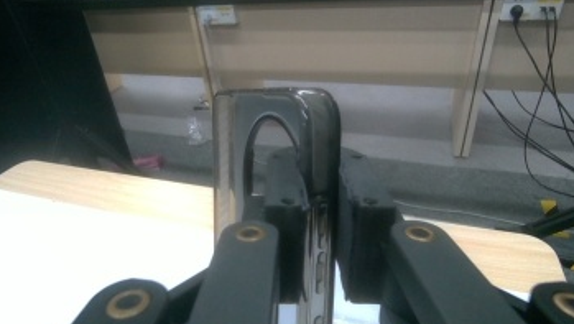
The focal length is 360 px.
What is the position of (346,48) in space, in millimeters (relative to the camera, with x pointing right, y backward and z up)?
(245, -1478, 473)

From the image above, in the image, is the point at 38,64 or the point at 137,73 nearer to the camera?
the point at 38,64

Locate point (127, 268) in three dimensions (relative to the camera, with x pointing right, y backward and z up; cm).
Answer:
(-16.7, -37.4, -11.2)

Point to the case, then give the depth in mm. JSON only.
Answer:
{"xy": [237, 152], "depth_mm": 119}

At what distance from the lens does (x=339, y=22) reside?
1425 millimetres

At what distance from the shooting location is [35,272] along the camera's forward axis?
379 millimetres

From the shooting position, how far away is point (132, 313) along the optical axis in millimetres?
54

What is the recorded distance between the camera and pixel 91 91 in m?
1.347

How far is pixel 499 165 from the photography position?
1528 millimetres

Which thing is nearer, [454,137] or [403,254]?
[403,254]

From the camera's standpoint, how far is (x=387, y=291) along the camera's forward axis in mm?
76

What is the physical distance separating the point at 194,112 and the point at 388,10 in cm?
126.1

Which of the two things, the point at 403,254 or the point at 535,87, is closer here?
the point at 403,254

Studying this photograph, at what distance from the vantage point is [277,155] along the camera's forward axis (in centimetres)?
10.6

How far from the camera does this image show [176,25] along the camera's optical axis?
1.620 meters

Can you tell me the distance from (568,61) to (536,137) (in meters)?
0.511

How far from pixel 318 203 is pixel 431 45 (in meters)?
1.464

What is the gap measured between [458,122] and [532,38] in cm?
44.0
